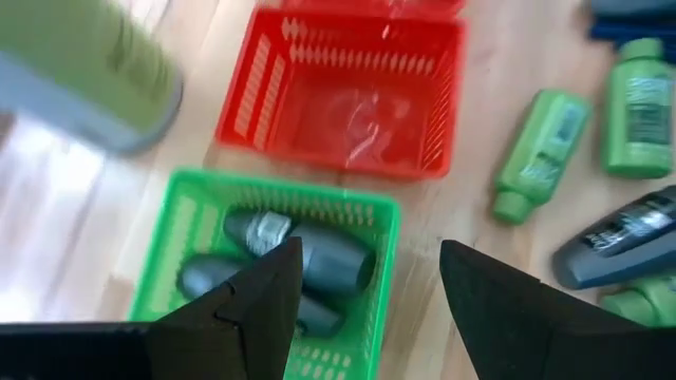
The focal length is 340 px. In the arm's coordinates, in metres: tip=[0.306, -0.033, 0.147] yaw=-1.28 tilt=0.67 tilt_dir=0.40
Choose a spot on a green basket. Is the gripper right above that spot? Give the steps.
Green basket: at (363, 215)
Going straight down, the gripper lands at: (373, 278)
Gap right in the picture: about -0.005 m
Gap up in the picture: about 0.039 m
Picture right, in the arm's axes = (cos(yaw), sin(yaw)) = (cos(-1.28), sin(-1.28)) = (0.287, -0.958)
Picture up, in the arm's axes = (-sin(yaw), cos(yaw)) = (0.958, 0.287)
Move = gap right * picture right + gap up * picture up = -0.005 * (0.287, -0.958) + 0.039 * (0.958, 0.287) = (0.036, 0.016) m
New position = tip + move = (0.306, -0.033) + (0.036, 0.016) = (0.342, -0.017) m
Distance to move = sqrt(0.036^2 + 0.016^2) = 0.039 m
Lined up (within 0.02 m)? 0.039 >= 0.02, so no
